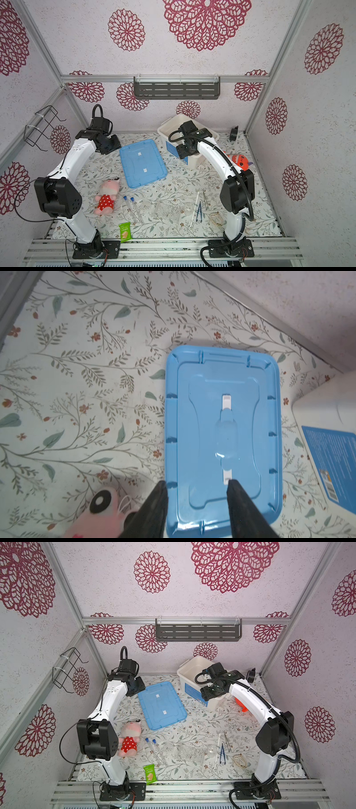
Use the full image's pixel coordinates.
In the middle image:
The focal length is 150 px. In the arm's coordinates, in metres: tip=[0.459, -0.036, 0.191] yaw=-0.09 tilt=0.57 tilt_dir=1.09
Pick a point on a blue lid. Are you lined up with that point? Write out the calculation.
Blue lid: pixel (223, 433)
Spot straight below the gripper: (173, 438)
Offset right in the picture ~ 0.098 m
Offset up in the picture ~ 0.007 m
Picture right, in the arm's axes = (cos(yaw), sin(yaw)) = (cos(-0.09), sin(-0.09)) = (0.996, -0.090)
Picture up, in the arm's axes = (-sin(yaw), cos(yaw)) = (0.090, 0.996)
Move = offset right * picture right + offset up * picture up = 0.098 * (0.996, -0.090) + 0.007 * (0.090, 0.996) = (0.098, -0.002) m
Goal = tip + move = (0.459, -0.036) + (0.098, -0.002) = (0.557, -0.038) m
Distance to move = sqrt(0.098**2 + (-0.002)**2) = 0.098 m
Lined up (within 0.02 m)? 0.098 >= 0.02, so no
